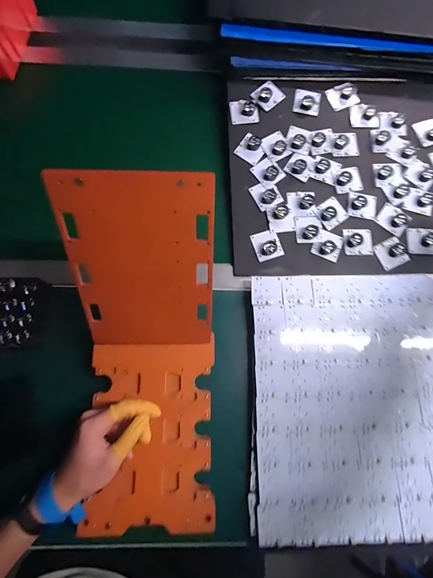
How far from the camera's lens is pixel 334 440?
42.5cm

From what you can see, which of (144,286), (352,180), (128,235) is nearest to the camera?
(128,235)

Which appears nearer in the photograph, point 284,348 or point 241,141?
point 284,348

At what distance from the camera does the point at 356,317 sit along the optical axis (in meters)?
0.467

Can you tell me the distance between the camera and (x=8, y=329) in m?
0.431

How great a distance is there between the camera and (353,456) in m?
0.420

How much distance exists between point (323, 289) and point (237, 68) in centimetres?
42.0

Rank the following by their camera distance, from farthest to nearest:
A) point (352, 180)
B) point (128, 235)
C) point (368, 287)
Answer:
point (352, 180), point (368, 287), point (128, 235)

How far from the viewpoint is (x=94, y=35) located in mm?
630

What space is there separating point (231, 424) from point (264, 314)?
0.756 ft

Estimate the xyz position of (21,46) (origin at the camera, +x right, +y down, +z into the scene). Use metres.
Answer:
(-0.376, -0.465, 0.579)

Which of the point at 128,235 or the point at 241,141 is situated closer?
the point at 128,235

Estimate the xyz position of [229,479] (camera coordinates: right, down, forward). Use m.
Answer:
(0.021, 0.325, 0.526)

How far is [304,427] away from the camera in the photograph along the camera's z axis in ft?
1.402

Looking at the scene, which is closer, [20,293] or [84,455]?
[84,455]

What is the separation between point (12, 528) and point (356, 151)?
2.341 ft

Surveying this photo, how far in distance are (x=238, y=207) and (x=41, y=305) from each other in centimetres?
34.1

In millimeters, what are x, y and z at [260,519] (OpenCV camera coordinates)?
(56, 298, 400)

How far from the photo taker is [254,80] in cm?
54.8

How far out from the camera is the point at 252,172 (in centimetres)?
52.5

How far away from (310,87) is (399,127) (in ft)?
0.580

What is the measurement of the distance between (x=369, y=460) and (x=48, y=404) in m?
0.453

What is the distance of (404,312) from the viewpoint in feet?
1.545
